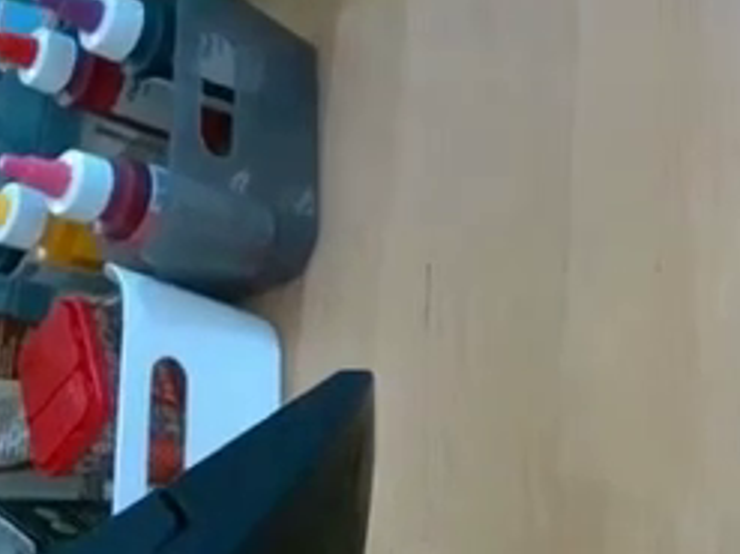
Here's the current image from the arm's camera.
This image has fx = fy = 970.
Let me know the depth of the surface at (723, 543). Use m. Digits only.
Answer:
0.273
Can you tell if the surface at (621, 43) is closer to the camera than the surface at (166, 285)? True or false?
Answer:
True
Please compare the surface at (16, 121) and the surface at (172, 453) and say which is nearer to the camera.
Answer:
surface at (172, 453)
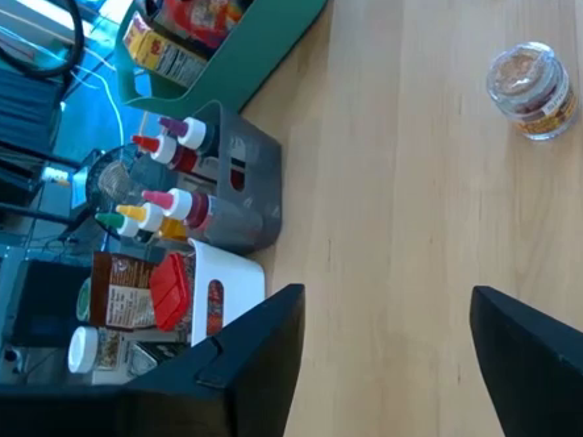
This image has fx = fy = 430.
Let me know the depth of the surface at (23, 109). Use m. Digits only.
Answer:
4.028
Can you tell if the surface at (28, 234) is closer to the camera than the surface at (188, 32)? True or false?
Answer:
False
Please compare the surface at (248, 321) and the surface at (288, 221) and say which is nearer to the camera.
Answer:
surface at (248, 321)
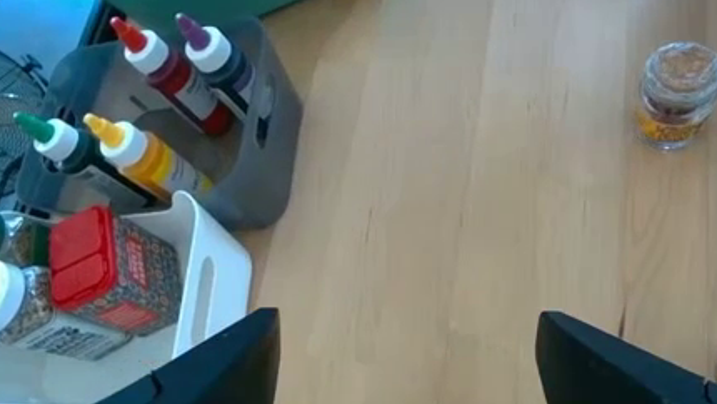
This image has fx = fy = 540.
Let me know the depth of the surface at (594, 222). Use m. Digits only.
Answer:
0.331
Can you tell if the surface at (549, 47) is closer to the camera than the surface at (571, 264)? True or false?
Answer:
False
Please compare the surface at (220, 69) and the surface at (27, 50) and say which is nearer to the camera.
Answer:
surface at (220, 69)
